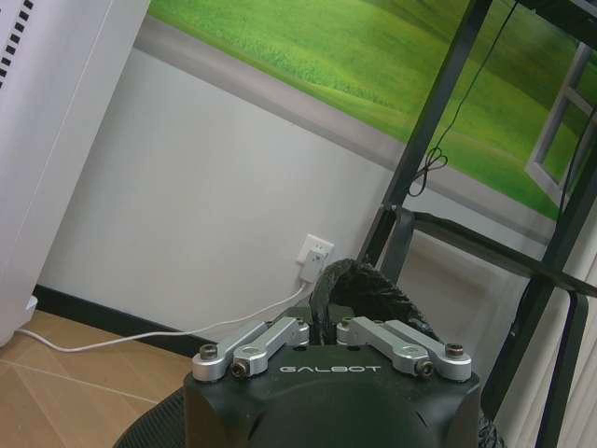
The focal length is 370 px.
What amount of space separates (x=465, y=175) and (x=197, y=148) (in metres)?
0.774

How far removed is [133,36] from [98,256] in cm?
53.2

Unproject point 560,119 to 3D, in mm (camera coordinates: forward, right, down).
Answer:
(1132, 812, -342)

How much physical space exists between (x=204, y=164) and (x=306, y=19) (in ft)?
1.518

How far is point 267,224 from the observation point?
999 millimetres

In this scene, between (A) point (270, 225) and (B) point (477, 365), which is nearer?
(A) point (270, 225)

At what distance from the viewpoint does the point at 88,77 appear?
566mm

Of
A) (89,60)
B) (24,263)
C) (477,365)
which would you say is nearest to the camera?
(89,60)

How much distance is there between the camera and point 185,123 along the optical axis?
927 mm

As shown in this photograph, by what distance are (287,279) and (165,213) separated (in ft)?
1.216

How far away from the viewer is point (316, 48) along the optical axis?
965 millimetres

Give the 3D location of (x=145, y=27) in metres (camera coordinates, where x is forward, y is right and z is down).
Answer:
(0.879, -0.372, -0.486)

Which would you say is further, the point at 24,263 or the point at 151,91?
the point at 151,91

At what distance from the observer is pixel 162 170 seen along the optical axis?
93.1cm

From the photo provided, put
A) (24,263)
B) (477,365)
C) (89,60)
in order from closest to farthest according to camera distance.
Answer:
(89,60), (24,263), (477,365)

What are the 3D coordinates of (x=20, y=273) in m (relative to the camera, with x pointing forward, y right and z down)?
(0.624, -0.478, 0.076)

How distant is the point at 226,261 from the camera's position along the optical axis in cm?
99.0

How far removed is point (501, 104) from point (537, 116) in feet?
0.441

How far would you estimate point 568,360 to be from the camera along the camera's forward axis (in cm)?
88.2

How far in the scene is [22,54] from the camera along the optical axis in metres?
0.431

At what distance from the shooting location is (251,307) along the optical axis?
1.018 meters

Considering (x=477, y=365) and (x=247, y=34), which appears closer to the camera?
(x=247, y=34)

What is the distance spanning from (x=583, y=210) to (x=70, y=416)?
1.309 meters
